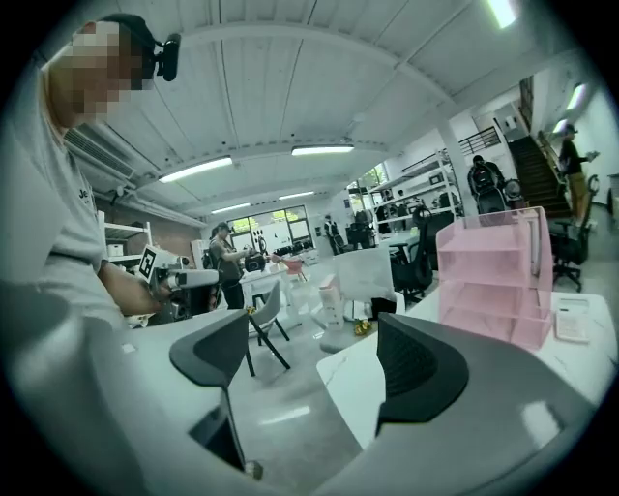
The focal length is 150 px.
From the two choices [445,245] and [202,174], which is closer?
[445,245]

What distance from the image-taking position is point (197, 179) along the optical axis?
2.562 m

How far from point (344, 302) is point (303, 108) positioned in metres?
2.483

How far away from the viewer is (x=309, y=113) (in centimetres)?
176.9

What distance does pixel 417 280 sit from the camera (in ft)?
3.909

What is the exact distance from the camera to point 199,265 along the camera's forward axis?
4081 millimetres

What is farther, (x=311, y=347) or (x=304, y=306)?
(x=304, y=306)

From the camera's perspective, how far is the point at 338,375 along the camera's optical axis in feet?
0.942

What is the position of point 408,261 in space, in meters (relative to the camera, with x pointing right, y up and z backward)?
(1.294, -0.231, -1.711)

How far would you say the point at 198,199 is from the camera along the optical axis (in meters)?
3.447

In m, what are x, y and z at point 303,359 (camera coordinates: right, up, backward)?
(-0.069, -1.088, -1.154)

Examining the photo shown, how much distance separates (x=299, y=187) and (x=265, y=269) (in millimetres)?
3241

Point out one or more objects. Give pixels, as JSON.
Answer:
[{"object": "pink organizer", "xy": [493, 275]}]

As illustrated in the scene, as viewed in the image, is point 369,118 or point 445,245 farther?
point 369,118

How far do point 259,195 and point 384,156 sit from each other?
367.1 cm

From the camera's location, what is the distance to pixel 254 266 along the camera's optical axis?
1.856 m

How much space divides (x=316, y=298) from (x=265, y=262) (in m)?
1.159

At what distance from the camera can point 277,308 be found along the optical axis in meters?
1.161
